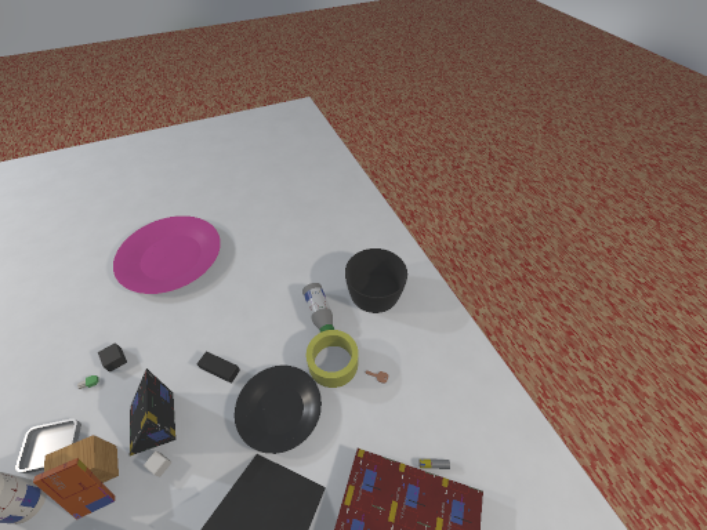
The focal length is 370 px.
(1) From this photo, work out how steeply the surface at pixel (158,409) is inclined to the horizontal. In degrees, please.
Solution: 90 deg.
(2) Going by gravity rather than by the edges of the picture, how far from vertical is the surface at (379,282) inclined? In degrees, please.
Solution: 89 deg.
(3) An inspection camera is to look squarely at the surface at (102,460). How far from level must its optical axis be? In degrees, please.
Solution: 0 deg.
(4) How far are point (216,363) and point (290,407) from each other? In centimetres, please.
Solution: 17.1 cm.
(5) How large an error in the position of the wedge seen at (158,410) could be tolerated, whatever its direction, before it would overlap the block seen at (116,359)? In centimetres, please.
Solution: 9.2 cm.
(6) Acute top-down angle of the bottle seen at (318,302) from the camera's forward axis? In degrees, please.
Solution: 21 deg.
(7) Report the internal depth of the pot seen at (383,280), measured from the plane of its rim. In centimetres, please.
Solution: 7.4 cm.
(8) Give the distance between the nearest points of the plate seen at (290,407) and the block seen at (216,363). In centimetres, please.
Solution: 3.4 cm.
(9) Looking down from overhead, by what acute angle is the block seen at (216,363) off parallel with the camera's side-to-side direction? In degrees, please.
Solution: 24 deg.
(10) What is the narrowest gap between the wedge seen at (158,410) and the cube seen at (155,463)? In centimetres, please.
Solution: 1.5 cm.
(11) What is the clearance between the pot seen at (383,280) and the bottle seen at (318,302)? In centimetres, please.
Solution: 5.1 cm.
